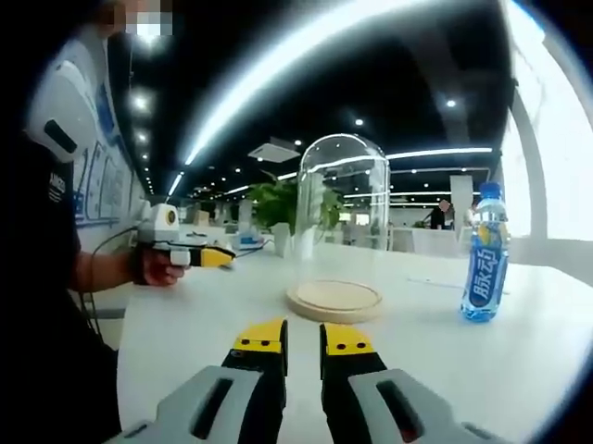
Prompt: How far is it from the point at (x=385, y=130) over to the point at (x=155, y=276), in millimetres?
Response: 3741 mm.

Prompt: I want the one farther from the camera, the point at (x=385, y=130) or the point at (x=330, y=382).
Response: The point at (x=385, y=130).

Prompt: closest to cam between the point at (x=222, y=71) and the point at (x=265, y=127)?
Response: The point at (x=222, y=71).

